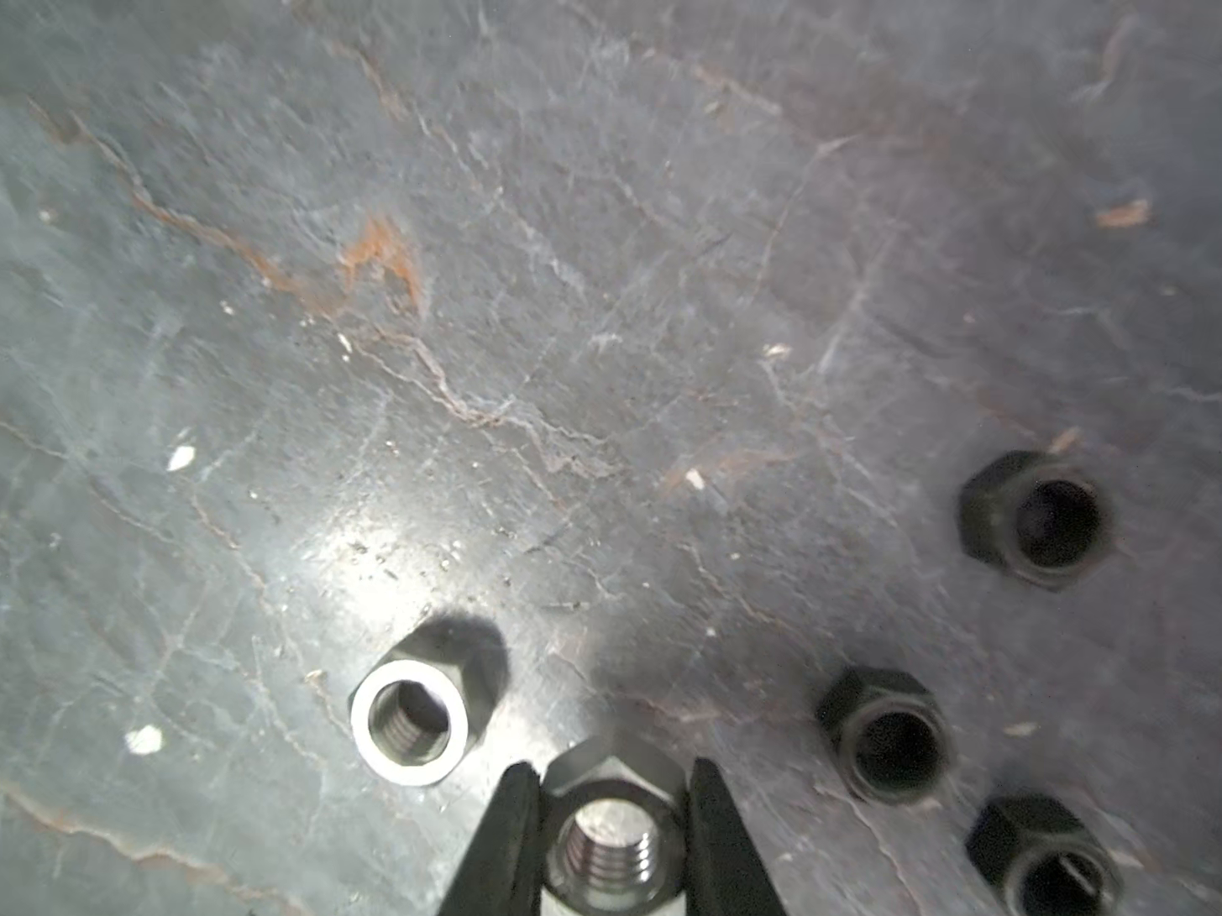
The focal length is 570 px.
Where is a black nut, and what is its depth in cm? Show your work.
Pixel: (1044, 866)
Opposite edges: (998, 898), (1090, 834)
Apparent size = √((1090 − 998)² + (898 − 834)²) = 112 px
Actual size ≈ 2.0 cm
Depth = focal length × actual size ÷ apparent size = 570 × 2.0 ÷ 112 = 10.2 cm
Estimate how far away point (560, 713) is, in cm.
11.8
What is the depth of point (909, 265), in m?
0.11
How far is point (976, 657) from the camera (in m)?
0.11
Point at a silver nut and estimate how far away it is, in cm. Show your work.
Pixel: (428, 740)
Opposite edges: (378, 664), (470, 749)
Apparent size = √((470 − 378)² + (749 − 664)²) = 125 px
Actual size ≈ 2.3 cm
Depth = focal length × actual size ÷ apparent size = 570 × 2.3 ÷ 125 = 10.5 cm
